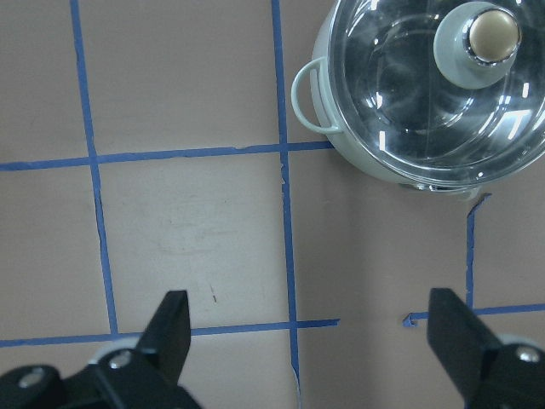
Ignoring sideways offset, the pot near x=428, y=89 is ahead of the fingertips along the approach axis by 306 millimeters.
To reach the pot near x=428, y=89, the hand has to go right.
